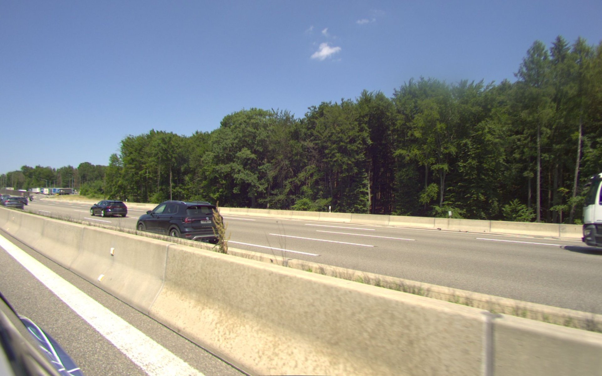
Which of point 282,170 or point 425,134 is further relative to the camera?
point 282,170

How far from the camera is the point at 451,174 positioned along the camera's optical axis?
53.3 metres

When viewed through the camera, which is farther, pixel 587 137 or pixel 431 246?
pixel 587 137

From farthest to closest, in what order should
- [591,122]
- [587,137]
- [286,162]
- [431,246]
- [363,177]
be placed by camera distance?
1. [286,162]
2. [363,177]
3. [591,122]
4. [587,137]
5. [431,246]

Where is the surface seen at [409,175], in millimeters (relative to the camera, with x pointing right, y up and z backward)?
(18353, 1780, -50842)

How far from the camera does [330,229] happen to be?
21.3 m

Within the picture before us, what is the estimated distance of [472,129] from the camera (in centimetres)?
4890

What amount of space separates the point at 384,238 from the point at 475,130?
42.1 m

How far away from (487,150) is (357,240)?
41120 millimetres

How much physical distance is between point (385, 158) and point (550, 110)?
31127mm

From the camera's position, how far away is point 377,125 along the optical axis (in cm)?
5838

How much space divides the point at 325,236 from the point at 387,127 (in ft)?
149

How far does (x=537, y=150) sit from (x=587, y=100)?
7.36m

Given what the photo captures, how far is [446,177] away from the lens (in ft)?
166

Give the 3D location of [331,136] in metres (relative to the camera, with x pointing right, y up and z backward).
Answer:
(6.44, 8.87, -56.67)

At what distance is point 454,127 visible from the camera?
48.1 meters

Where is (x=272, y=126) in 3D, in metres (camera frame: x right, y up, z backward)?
(-5.64, 13.88, -74.29)

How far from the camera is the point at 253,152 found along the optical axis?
69686 mm

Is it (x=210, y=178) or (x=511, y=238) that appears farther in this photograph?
(x=210, y=178)

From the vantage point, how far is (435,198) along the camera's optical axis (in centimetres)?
5183

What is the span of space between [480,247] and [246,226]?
9.67 m

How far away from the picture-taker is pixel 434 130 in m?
45.0

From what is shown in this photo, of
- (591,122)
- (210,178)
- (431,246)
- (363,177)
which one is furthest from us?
(210,178)
